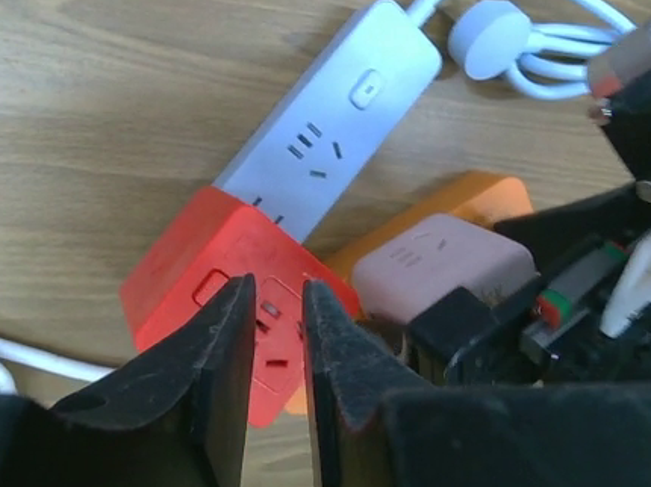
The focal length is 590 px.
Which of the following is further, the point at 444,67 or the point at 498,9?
the point at 444,67

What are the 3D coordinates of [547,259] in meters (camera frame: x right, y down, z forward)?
(0.093, 0.007, 0.252)

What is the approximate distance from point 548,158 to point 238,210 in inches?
8.73

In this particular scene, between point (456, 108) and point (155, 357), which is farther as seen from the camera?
point (456, 108)

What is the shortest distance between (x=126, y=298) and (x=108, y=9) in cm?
12.0

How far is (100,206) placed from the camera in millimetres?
251

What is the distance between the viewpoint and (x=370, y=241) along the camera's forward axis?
0.955ft

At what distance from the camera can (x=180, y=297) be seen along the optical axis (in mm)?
186

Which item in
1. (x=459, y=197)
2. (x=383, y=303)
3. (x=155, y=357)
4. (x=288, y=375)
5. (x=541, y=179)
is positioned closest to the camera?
(x=155, y=357)

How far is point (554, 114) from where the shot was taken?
336mm

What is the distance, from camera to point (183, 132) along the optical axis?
259mm

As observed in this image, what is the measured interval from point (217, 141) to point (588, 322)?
172mm

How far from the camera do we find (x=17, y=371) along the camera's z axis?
25.0cm

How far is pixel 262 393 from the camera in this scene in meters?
0.201

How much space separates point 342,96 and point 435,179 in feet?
0.272

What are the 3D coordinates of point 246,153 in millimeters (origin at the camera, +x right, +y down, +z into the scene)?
(-34, -38, 251)

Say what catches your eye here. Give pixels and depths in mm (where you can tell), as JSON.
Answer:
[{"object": "pale blue strip", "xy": [327, 142], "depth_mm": 257}, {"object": "red cube plug", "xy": [183, 292]}]

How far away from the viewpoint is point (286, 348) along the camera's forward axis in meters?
0.201
